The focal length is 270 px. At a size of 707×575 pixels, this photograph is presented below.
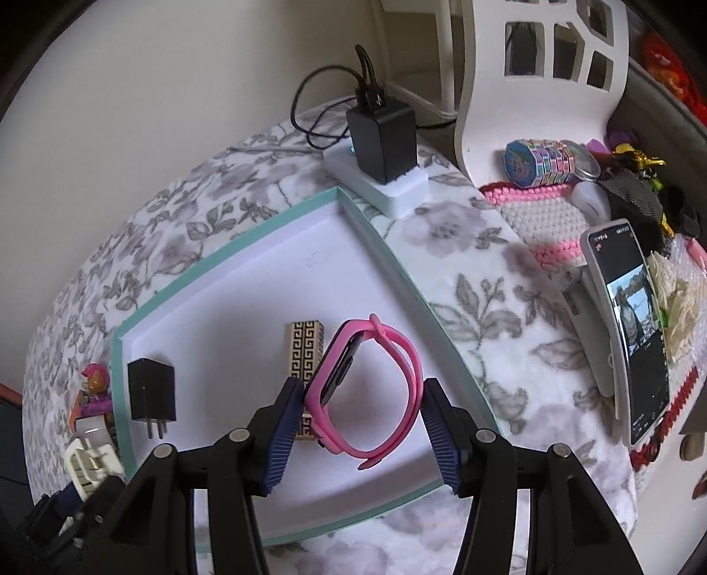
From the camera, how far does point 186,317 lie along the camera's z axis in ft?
0.74

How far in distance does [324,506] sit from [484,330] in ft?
0.53

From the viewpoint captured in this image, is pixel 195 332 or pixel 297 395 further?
pixel 195 332

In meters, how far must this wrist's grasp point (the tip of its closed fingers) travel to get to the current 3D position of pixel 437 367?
0.06

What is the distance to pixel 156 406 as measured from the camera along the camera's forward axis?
0.17 metres

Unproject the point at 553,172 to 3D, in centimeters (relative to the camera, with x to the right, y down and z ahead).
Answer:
(20.4, -14.6, 20.3)

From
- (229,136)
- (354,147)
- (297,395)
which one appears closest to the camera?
(297,395)

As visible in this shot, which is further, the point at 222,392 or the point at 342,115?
the point at 342,115

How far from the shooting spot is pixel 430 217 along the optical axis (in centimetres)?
22.4

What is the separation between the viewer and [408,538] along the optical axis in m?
0.13

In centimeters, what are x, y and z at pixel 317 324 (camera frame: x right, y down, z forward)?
(-2.8, 0.9, 18.1)

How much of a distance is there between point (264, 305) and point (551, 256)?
0.26m

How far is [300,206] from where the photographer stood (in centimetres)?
21.8

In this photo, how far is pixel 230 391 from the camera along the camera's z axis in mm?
189

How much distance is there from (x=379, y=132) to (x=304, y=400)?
17.4cm

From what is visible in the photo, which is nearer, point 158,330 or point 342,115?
point 158,330

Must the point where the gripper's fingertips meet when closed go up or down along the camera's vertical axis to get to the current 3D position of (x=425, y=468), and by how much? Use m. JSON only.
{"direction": "down", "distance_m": 0.061}

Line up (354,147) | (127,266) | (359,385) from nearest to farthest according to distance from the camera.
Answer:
(359,385)
(354,147)
(127,266)

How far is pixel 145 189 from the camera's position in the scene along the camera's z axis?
1.166 feet

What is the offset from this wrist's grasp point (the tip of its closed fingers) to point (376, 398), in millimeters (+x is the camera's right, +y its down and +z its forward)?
(10, 19, 41)

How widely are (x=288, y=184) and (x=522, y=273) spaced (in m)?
0.25

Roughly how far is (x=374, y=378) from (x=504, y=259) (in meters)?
0.14

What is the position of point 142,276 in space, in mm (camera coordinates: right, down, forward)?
(-284, -47, 273)

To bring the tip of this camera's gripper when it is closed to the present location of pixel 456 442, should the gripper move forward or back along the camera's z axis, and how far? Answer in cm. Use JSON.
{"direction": "back", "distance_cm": 5.7}

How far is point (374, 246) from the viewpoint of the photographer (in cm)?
20.5

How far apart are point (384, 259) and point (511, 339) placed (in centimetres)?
10.9

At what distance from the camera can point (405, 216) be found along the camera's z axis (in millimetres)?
229
